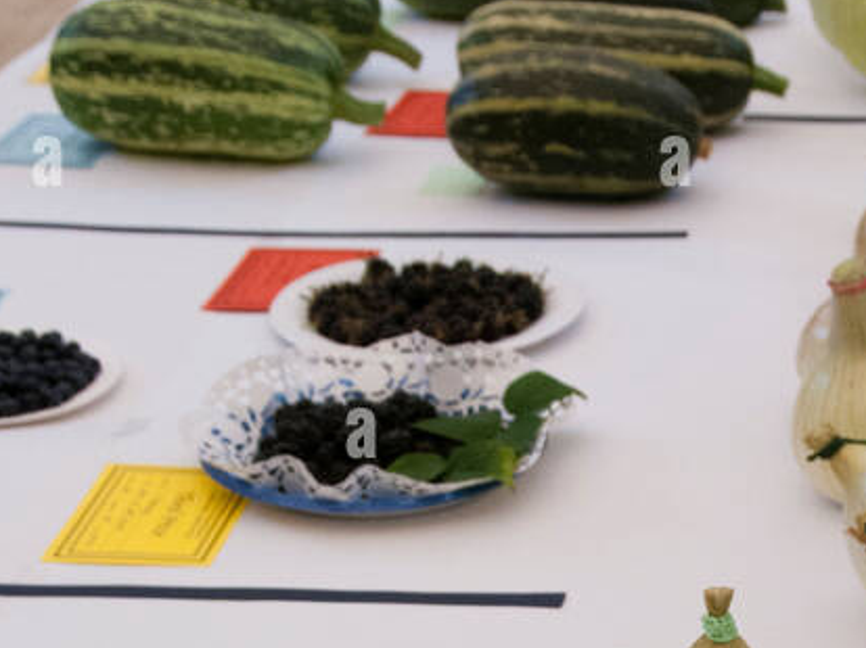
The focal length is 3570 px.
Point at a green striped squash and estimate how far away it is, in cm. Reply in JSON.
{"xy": [201, 82], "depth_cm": 245.9}
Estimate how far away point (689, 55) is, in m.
2.48
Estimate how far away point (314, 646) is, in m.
1.79
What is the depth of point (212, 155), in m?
2.51
